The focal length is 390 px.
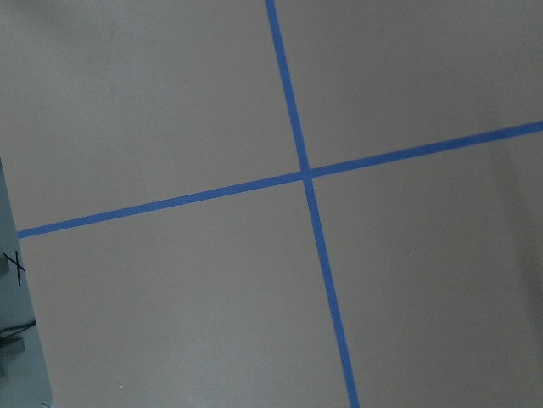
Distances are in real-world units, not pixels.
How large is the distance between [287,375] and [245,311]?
8.6 cm

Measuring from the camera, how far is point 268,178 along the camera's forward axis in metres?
0.44

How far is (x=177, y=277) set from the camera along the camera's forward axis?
47.4 cm

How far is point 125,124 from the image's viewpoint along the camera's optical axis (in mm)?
476

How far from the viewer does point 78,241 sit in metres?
0.50

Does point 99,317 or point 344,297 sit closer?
point 344,297

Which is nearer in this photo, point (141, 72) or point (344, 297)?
point (344, 297)

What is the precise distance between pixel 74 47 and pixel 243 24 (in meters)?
0.22

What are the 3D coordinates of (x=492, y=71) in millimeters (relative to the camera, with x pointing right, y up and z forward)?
(218, 133, 389)

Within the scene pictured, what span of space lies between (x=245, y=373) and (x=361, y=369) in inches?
5.24

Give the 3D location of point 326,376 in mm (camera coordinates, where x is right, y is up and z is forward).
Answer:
(61, -191, 443)

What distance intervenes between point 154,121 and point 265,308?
0.836ft

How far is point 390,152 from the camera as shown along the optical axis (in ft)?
1.36

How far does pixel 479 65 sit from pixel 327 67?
0.15 metres

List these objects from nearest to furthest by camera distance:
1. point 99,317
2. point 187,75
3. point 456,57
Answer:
point 456,57 → point 187,75 → point 99,317

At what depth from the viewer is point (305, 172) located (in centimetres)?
43.5

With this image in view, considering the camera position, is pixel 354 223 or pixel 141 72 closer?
pixel 354 223

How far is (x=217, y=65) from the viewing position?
0.45 meters

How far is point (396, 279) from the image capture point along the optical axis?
0.42m

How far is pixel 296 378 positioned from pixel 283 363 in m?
0.02

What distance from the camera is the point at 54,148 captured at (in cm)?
49.8

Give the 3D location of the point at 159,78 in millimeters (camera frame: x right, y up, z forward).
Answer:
(-131, 150, 463)

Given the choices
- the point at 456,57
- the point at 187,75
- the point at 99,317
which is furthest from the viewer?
the point at 99,317
